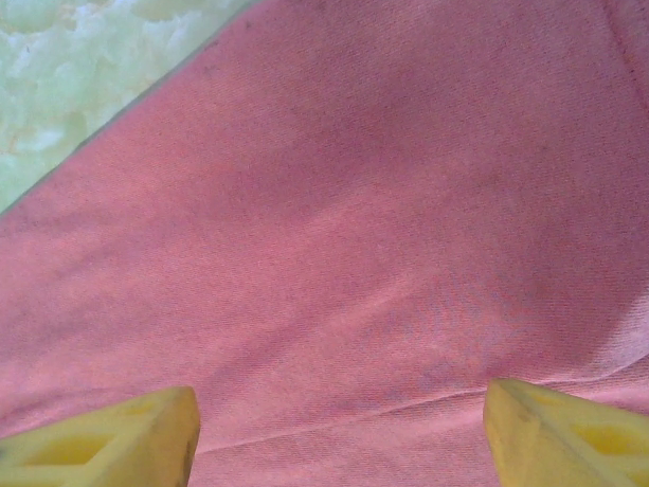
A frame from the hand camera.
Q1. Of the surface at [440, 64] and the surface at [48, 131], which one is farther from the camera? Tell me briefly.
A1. I'd go with the surface at [48, 131].

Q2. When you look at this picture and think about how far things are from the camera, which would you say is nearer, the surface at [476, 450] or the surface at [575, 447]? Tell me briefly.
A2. The surface at [575, 447], I think.

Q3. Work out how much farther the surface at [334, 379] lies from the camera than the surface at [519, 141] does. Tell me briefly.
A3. Estimated 0.033 metres.

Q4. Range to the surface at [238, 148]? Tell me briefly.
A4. About 0.142 metres from the camera.

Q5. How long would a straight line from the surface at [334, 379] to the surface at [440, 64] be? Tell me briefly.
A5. Around 0.106 metres.

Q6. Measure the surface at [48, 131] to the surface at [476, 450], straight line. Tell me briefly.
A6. About 0.205 metres.

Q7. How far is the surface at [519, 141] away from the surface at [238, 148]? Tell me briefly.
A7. Close to 0.088 metres.

